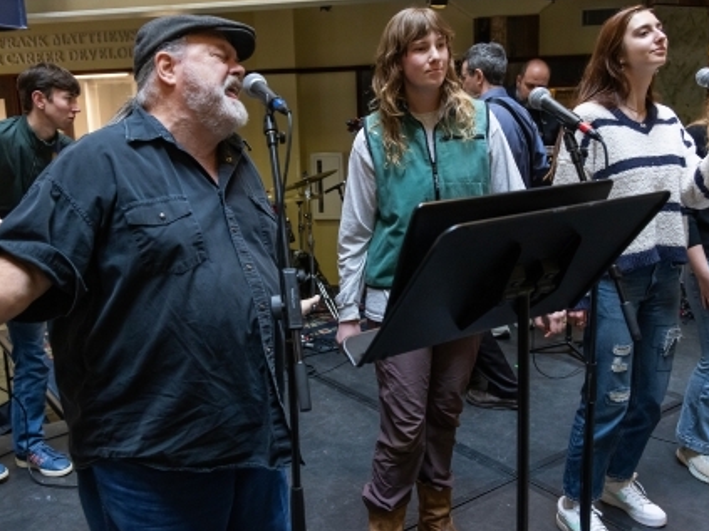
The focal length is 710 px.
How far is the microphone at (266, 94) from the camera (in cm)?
161.4
